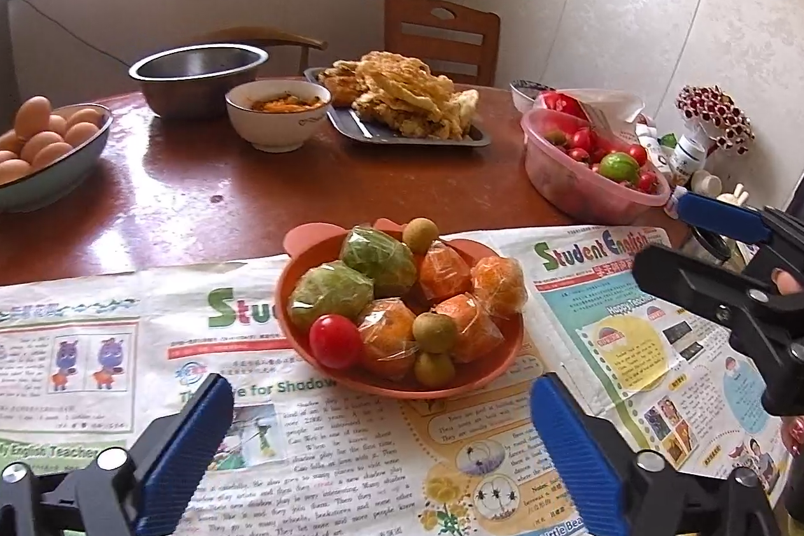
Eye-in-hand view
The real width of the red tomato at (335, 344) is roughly 27 mm.
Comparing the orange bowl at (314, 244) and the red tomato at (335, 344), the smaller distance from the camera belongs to the red tomato.
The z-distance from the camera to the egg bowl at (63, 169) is 266 mm.
